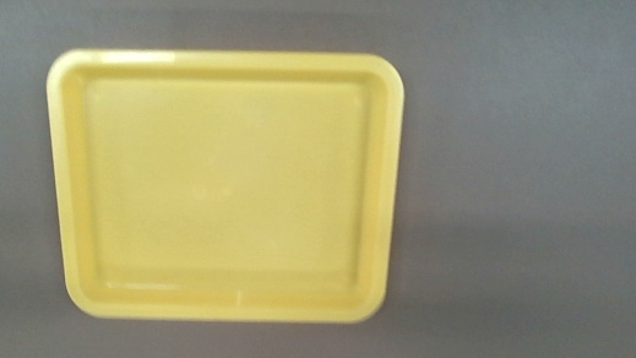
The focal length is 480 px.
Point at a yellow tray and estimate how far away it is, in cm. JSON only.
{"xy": [224, 179], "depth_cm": 48.8}
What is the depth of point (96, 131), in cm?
47.8
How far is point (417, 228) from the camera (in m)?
0.499
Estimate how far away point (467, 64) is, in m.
0.454
